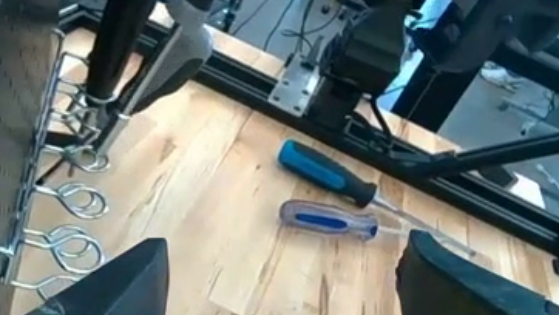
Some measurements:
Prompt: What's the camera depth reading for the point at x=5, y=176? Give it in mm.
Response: about 203 mm

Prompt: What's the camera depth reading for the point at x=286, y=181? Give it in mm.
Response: about 588 mm

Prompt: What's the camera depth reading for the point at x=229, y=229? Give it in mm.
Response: about 491 mm

